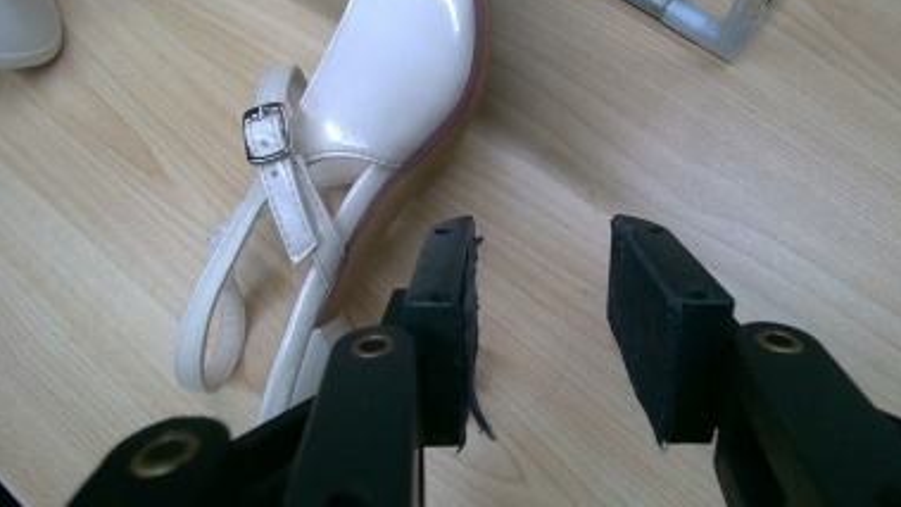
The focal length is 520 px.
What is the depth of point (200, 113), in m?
0.229
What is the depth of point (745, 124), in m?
0.215
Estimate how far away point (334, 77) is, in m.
0.156
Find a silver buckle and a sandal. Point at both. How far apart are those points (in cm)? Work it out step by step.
Silver buckle: pixel (262, 155), depth ≈ 13.8 cm
Sandal: pixel (360, 132), depth ≈ 15.2 cm
Gap in the image plane ≈ 2.4 cm
Depth gap = 15.2 - 13.8 = 1.4 cm
Distance = √(gap in the image plane² + depth gap²) = √(2.4² + 1.4²) = 2.8 cm
